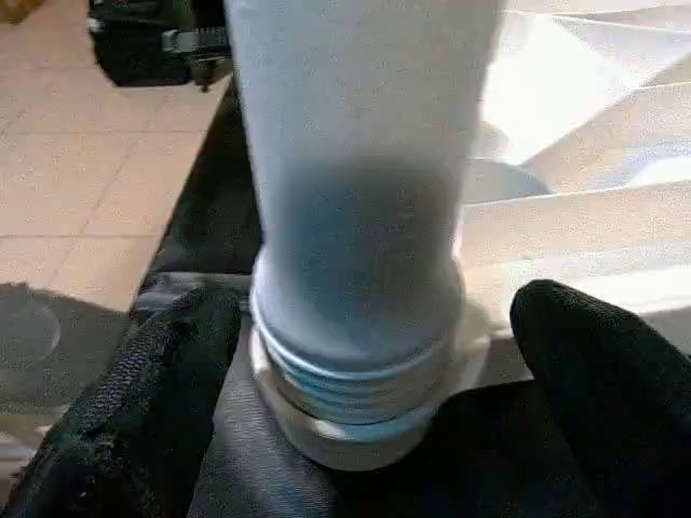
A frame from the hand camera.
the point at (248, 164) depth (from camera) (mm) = 230
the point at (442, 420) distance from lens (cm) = 13.9
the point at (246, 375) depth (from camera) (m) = 0.149
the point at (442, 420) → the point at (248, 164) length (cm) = 16.1
